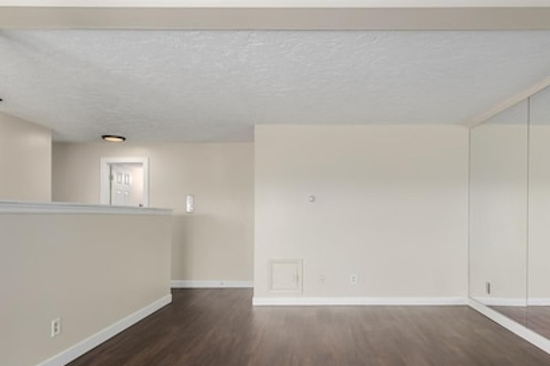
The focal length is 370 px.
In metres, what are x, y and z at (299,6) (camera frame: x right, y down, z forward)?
(0.16, -1.03, 2.27)

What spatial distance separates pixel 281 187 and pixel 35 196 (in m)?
3.54

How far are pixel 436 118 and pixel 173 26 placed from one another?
3498 mm

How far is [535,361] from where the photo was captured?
2.84 metres

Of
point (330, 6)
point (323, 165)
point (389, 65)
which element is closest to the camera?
point (330, 6)

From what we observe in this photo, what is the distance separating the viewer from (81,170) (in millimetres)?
7058

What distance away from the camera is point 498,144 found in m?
4.18

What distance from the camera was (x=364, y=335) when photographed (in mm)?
3657

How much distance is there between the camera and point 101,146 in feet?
23.1

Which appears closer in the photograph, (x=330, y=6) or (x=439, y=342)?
(x=330, y=6)

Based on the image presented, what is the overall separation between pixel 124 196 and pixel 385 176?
481 cm

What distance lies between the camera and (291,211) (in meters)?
5.20

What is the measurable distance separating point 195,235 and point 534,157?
5.26 meters

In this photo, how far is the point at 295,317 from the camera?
4445mm

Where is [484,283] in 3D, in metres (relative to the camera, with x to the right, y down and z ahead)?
(2.64, 1.26, 4.33)

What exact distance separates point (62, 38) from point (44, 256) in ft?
5.34

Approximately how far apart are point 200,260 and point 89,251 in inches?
127

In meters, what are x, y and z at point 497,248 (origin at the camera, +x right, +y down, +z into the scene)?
(2.60, 0.77, 4.04)

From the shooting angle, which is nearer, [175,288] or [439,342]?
[439,342]

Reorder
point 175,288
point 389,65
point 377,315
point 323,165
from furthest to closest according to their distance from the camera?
point 175,288
point 323,165
point 377,315
point 389,65

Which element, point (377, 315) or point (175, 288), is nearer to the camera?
point (377, 315)

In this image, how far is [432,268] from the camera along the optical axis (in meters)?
4.92

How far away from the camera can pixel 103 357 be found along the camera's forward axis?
3300mm
